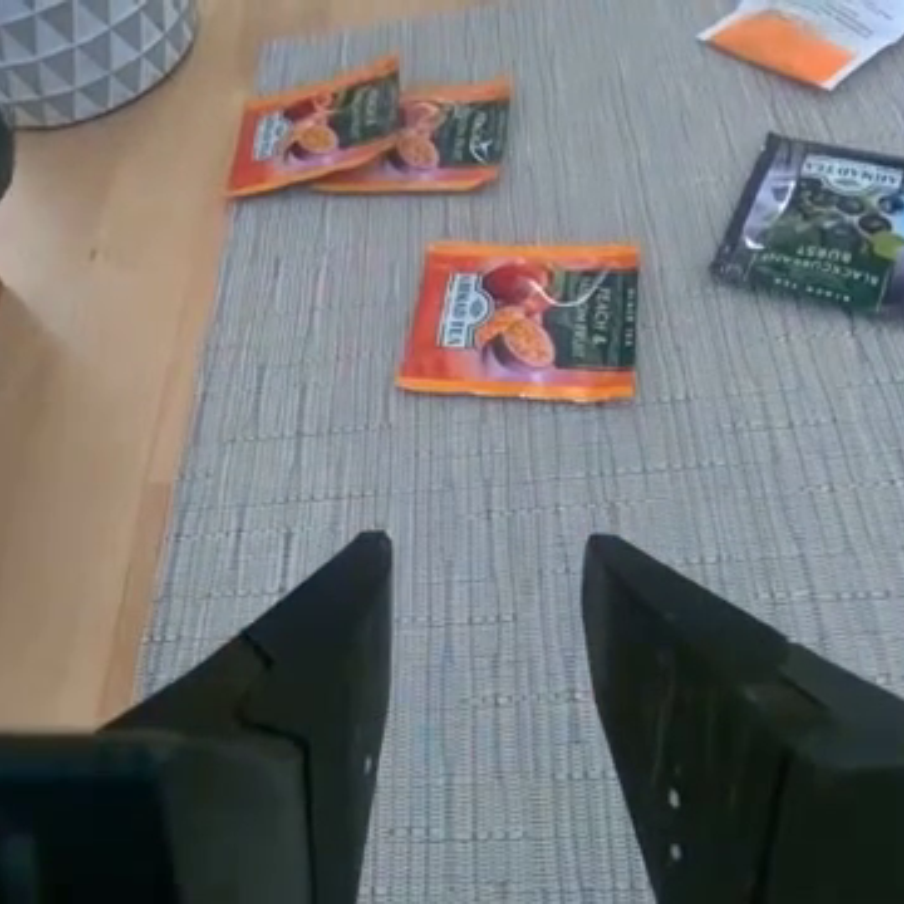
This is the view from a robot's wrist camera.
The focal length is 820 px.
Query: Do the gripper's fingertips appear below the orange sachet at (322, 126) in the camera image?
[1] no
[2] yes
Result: [2] yes
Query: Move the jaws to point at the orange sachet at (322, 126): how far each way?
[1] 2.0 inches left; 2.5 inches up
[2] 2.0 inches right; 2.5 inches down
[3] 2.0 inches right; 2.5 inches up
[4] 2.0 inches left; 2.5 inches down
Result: [1] 2.0 inches left; 2.5 inches up
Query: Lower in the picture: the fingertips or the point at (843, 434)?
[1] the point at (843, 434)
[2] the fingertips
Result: [2] the fingertips
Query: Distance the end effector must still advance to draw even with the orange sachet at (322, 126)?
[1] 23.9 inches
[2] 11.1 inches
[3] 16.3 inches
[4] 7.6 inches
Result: [2] 11.1 inches
